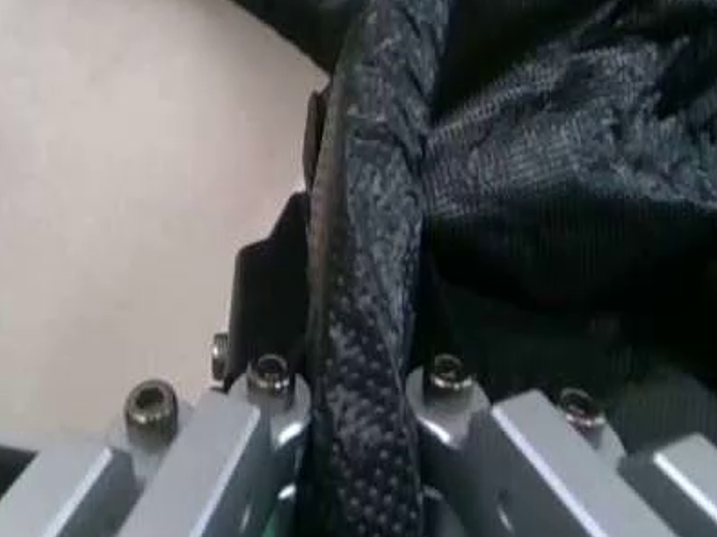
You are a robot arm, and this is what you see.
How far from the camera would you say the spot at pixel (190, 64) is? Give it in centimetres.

37 centimetres.

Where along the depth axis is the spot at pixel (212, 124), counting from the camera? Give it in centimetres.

39 centimetres.

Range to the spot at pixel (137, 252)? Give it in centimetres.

42 centimetres.

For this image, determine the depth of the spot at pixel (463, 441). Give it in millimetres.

92 millimetres.

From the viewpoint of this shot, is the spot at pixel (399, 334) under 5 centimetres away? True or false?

False.

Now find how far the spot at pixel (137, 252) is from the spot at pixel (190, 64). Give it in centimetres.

12 centimetres.

